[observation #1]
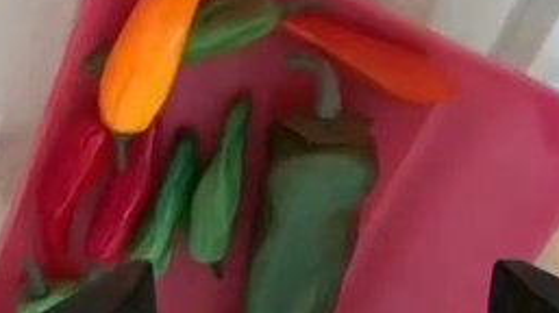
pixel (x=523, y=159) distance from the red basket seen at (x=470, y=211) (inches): 0.9
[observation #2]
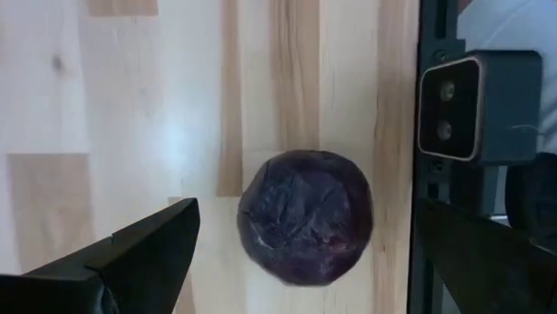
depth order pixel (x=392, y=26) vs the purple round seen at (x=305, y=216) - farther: pixel (x=392, y=26)
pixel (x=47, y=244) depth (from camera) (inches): 6.9
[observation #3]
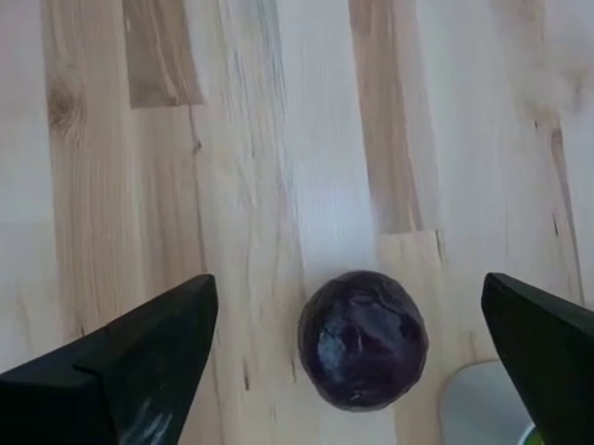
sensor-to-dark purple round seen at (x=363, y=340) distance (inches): 6.9
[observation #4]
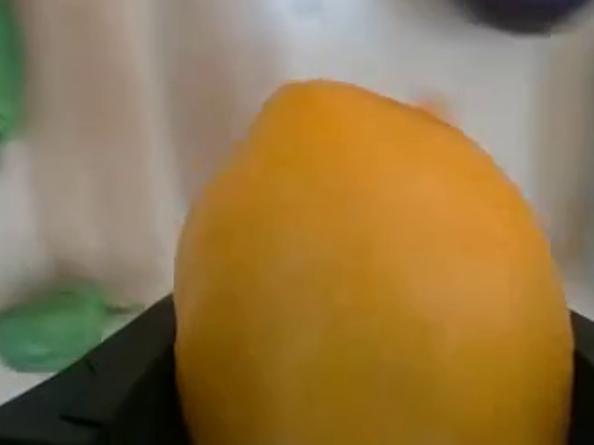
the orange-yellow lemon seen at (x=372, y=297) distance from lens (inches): 2.6
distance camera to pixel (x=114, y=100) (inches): 7.2
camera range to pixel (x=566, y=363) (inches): 2.9
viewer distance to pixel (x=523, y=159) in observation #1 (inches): 7.4
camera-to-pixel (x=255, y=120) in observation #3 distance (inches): 9.3
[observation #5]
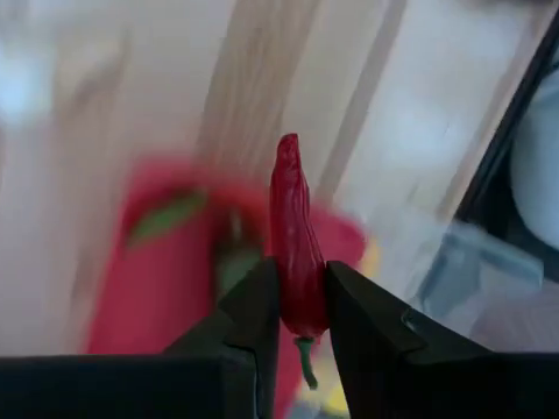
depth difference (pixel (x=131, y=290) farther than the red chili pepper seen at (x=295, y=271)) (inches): 5.2
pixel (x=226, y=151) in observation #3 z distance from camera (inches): 9.2
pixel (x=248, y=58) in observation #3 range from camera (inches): 9.4
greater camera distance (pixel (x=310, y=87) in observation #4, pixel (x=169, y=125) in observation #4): pixel (x=169, y=125) in observation #4
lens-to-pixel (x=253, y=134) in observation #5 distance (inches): 9.0
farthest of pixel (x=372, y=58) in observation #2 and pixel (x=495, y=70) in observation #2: pixel (x=372, y=58) in observation #2
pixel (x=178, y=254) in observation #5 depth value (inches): 9.2
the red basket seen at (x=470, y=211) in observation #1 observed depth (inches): 8.0
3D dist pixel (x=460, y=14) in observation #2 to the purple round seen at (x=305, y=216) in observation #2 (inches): 5.4
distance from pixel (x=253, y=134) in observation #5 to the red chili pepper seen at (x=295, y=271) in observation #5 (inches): 5.7
